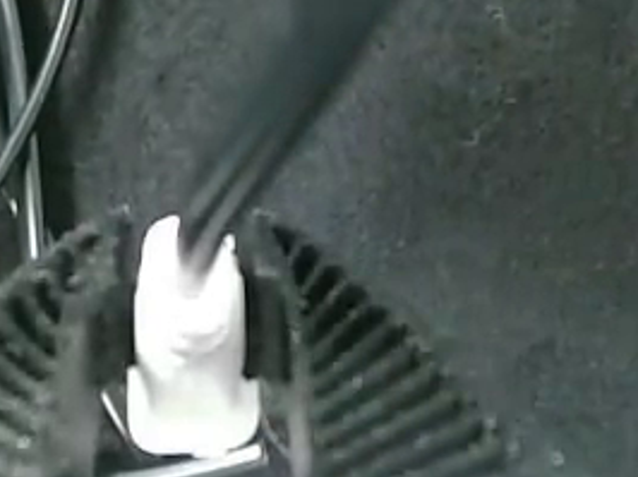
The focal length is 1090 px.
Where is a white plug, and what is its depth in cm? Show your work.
Position in the image: (193, 403)
Endpoints: (135, 333), (245, 340)
Span in the image = √((245 − 135)² + (340 − 333)²) = 110 px
True span ≈ 1.2 cm
Distance from the camera = focal length × true span / span in the image = 1090 × 1.2 / 110 = 11.9 cm
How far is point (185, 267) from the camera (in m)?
0.117
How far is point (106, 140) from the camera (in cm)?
18.0
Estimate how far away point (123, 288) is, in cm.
11.9
